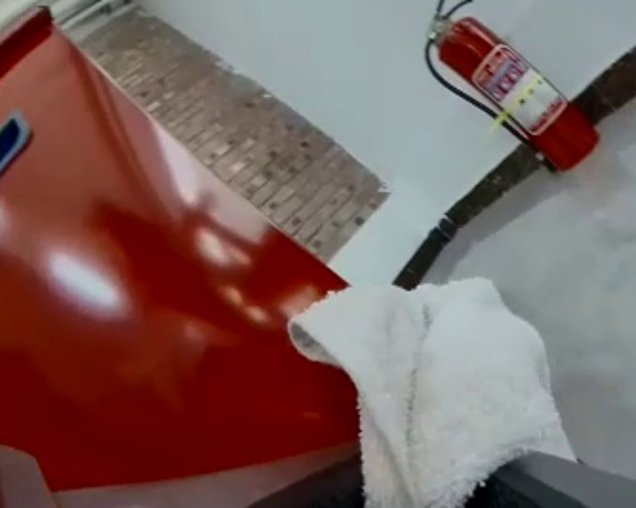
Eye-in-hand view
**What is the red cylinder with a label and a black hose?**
It is a fire extinguisher.

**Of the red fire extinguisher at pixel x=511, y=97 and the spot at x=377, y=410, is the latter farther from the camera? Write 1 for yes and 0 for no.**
0

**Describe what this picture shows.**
A gripper holds a crumpled white cloth beside a large, shiny red surface, with a fire extinguisher near a white wall and a patch of brick-patterned surface in the background.

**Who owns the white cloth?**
I can't tell from the photo who owns the white cloth.

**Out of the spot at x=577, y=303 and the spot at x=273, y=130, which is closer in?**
spot at x=577, y=303

